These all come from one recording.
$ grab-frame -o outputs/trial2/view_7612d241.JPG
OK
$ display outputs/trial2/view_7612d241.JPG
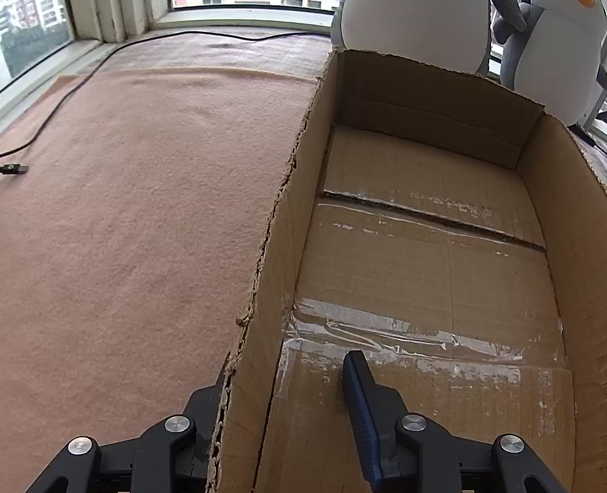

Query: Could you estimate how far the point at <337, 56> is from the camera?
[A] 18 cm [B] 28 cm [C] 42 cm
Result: A
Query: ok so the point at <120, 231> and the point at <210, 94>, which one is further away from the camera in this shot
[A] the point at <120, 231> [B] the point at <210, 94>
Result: B
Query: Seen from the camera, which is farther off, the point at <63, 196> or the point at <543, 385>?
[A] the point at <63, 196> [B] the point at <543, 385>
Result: A
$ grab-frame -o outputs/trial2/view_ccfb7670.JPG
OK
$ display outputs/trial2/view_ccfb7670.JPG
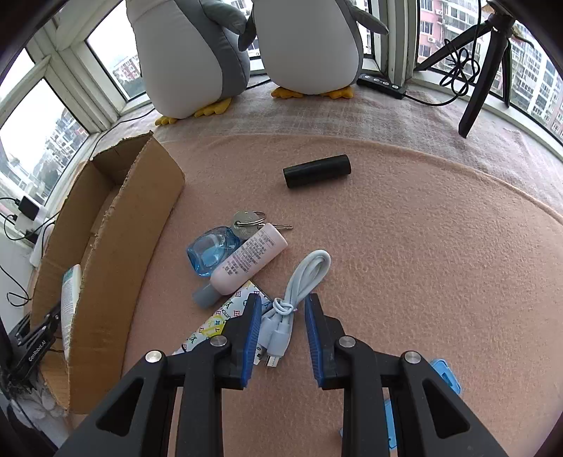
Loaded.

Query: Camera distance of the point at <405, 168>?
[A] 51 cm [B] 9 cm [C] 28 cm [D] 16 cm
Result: D
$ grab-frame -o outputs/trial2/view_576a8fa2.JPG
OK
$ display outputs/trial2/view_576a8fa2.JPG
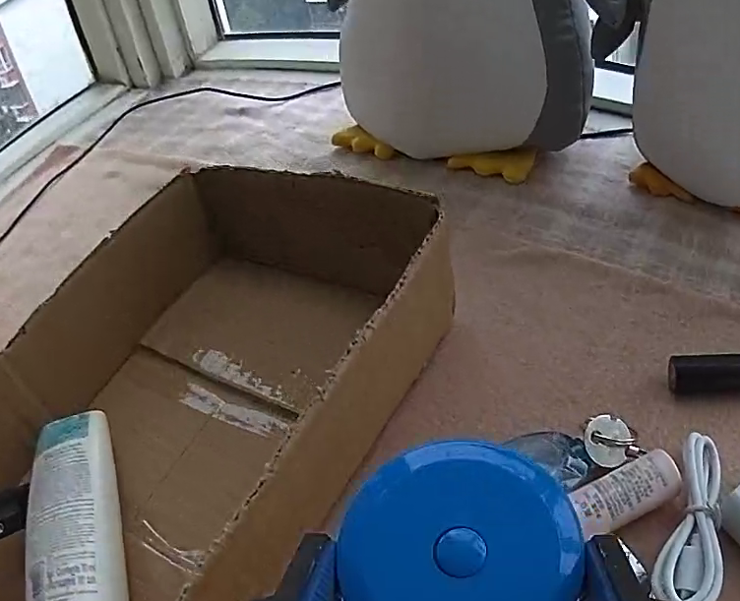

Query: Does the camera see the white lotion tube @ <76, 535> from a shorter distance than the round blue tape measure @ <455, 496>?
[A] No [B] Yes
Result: A
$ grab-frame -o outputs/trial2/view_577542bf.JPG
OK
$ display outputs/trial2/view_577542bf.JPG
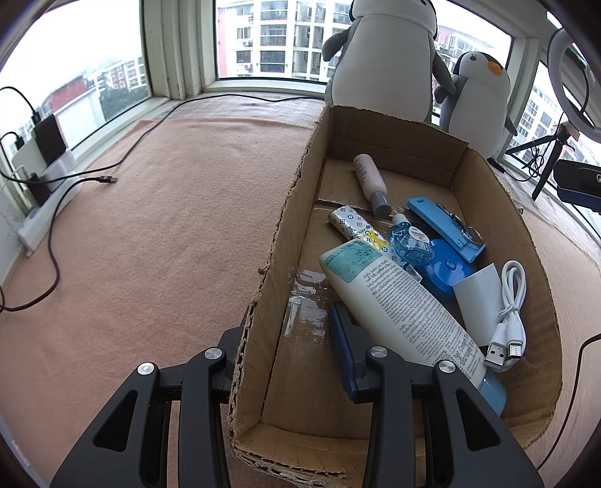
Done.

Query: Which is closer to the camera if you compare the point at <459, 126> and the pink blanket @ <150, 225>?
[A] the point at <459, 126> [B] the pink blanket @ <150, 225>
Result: B
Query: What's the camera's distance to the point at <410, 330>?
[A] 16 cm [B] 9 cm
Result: B
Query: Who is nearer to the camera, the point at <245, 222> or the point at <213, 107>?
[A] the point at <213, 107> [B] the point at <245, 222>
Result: B
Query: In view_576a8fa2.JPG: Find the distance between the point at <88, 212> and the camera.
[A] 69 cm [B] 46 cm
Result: B
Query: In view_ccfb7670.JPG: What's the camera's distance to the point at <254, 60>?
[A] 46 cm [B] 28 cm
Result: B
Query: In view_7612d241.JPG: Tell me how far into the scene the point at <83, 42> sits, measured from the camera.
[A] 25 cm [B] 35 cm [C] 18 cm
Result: B
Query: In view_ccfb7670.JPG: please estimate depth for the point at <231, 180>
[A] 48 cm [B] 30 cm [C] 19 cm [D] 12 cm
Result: C
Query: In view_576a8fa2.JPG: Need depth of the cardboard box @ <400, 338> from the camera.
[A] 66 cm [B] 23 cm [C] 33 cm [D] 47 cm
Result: B
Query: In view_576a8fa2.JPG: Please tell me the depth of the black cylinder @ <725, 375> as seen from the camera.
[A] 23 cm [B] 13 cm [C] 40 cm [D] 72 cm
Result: A
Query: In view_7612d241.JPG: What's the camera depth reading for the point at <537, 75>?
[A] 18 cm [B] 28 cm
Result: B
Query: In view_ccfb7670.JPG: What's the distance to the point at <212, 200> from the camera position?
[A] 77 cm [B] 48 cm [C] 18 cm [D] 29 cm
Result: C
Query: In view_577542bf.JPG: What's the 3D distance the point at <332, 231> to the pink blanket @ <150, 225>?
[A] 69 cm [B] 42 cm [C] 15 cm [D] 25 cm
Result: C
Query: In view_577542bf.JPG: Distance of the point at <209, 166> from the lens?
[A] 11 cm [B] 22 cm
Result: B
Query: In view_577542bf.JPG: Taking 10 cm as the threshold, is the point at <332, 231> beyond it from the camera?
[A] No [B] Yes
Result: B
